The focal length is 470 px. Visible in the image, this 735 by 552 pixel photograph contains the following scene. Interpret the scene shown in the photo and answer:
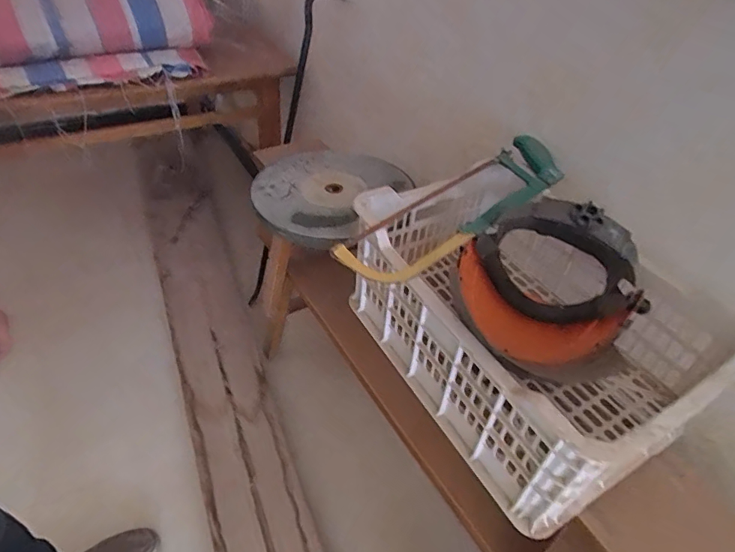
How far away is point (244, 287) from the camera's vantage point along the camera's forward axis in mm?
1816

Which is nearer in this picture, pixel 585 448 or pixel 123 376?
pixel 585 448

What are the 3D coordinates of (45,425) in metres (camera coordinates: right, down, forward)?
(-0.927, 0.431, 1.360)

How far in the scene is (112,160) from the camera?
82.59 inches

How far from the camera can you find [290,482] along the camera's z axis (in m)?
1.176

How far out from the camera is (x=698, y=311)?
2.059 ft

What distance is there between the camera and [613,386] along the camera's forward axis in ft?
2.236

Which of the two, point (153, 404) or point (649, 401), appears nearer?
point (649, 401)

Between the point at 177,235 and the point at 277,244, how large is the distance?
87.4cm

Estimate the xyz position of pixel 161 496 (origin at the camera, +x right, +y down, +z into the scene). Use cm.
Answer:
(-56.4, 60.3, 129.5)

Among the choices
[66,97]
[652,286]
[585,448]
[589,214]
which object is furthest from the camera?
[66,97]

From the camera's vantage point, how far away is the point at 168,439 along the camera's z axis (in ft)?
4.503

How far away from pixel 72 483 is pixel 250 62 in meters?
1.442

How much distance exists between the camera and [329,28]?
4.805 feet

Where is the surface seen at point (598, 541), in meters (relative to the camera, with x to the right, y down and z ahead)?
(0.284, 0.326, 0.581)

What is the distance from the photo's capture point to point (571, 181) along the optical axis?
860 mm

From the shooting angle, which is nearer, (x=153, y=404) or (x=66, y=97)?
(x=66, y=97)

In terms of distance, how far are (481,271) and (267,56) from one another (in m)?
1.286

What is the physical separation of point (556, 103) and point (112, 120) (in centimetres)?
118.0

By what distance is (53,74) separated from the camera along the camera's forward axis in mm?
1204

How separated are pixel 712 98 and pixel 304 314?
1160 millimetres

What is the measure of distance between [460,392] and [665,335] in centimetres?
31.9

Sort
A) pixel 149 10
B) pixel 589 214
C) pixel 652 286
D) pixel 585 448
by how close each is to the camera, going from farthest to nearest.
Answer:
pixel 149 10 → pixel 652 286 → pixel 589 214 → pixel 585 448
